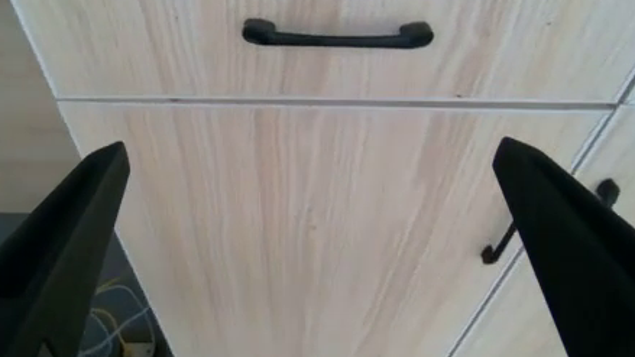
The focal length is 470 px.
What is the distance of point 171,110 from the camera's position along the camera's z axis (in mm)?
399

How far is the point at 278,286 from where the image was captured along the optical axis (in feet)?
2.211

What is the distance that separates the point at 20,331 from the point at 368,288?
65.1cm

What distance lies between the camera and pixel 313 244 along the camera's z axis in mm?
588

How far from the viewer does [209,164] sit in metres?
0.456

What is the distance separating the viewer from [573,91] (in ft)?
1.404

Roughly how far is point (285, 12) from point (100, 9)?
0.129m

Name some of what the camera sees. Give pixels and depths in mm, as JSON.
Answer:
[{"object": "drawer handle", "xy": [336, 41], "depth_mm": 340}]

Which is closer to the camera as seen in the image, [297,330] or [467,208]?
[467,208]

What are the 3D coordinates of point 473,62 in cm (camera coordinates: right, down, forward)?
(12.3, -9.2, 38.8)

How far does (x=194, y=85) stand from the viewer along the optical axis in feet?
1.244

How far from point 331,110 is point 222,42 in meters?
0.114

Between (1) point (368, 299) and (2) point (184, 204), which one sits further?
(1) point (368, 299)

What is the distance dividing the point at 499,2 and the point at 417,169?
0.187 m

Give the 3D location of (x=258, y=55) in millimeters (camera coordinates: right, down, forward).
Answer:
(-46, -94, 362)

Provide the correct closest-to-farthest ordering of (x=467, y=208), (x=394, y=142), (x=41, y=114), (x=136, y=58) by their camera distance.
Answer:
1. (x=136, y=58)
2. (x=394, y=142)
3. (x=467, y=208)
4. (x=41, y=114)

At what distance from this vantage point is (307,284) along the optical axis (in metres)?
0.674

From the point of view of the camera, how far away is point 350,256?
2.025 ft
